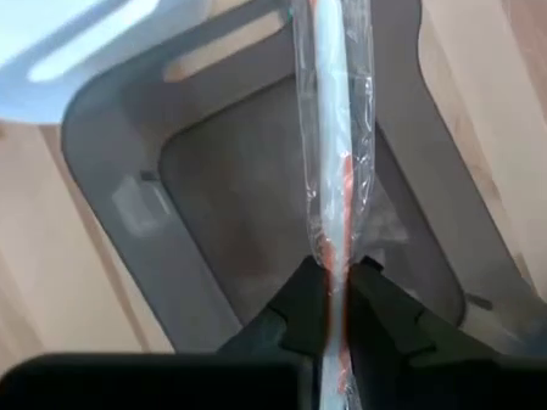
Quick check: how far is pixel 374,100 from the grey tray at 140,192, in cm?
13.6 centimeters
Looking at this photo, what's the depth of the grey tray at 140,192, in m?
0.214 meters
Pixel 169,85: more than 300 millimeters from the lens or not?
No
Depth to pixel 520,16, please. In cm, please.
21.8 centimeters
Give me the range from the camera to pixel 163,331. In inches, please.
8.5 inches
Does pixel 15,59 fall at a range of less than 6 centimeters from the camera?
No
